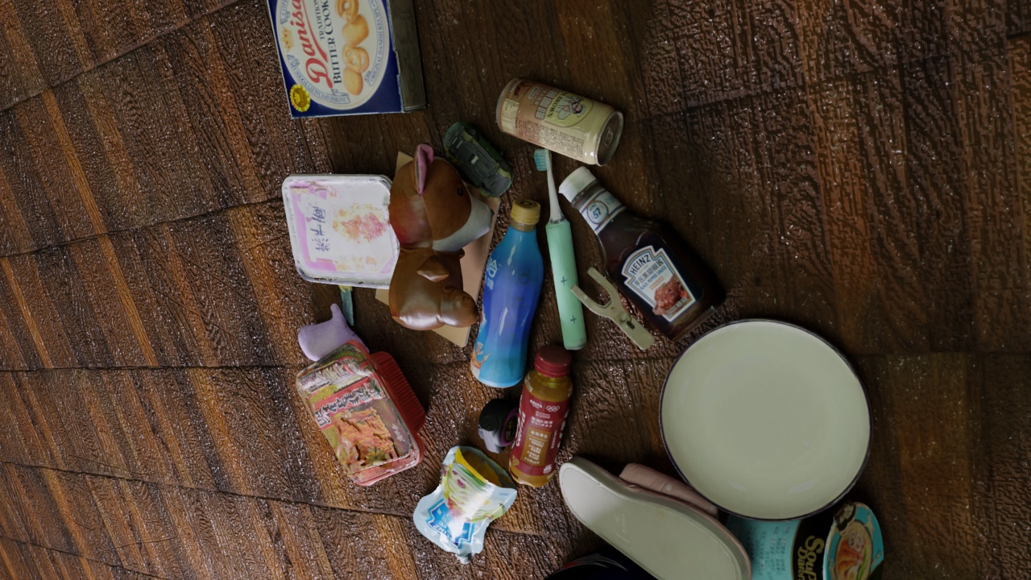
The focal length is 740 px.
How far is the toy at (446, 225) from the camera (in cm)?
80.4
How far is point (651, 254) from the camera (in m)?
0.718
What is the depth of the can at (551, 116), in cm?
72.6
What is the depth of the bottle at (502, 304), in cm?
82.4
